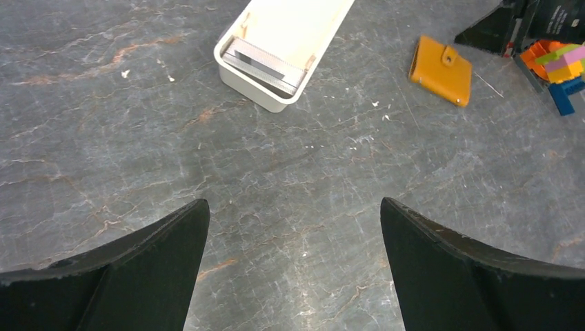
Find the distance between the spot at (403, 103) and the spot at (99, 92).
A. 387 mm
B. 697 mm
A.
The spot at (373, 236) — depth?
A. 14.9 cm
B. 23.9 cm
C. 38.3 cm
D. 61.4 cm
C.
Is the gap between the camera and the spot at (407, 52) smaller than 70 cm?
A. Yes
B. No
A.
